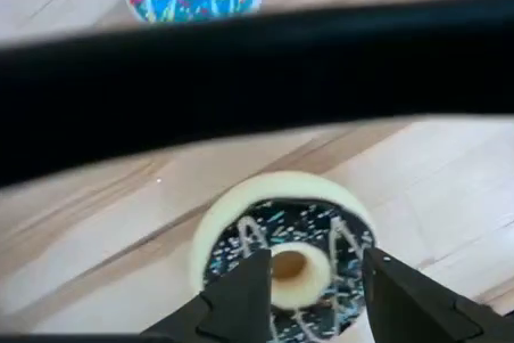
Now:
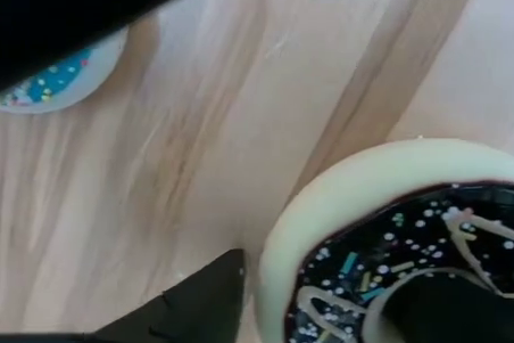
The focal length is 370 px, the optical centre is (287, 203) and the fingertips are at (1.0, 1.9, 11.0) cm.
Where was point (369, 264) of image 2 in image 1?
[286, 222]
